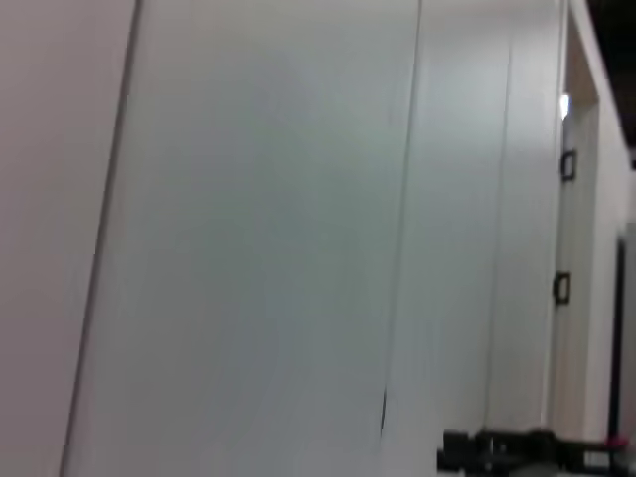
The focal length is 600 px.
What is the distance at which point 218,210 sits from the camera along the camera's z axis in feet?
1.448

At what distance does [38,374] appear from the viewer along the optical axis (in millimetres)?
334

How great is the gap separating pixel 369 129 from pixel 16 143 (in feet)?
1.209

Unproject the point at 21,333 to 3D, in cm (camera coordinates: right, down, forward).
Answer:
(-15.3, 4.9, 32.4)

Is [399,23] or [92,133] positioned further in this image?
[399,23]

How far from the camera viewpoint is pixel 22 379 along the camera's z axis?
0.326 m

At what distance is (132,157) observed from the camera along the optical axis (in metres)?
0.377

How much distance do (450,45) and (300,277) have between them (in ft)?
1.333

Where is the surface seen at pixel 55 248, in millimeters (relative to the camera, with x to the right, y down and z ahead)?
(-142, 4, 337)

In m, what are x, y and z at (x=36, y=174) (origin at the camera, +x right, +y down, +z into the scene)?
(-0.147, -0.036, 0.326)

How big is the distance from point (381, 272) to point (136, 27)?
0.365 meters

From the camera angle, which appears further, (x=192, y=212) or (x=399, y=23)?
(x=399, y=23)

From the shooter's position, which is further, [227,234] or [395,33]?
[395,33]

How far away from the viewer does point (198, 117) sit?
421mm

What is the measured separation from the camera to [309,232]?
53.6cm

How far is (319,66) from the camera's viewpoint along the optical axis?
53.7cm

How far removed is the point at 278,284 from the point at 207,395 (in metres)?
0.109

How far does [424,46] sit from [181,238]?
0.427 m

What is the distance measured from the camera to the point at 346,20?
0.568 metres

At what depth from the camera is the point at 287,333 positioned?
517 mm

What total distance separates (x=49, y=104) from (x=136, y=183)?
71 millimetres
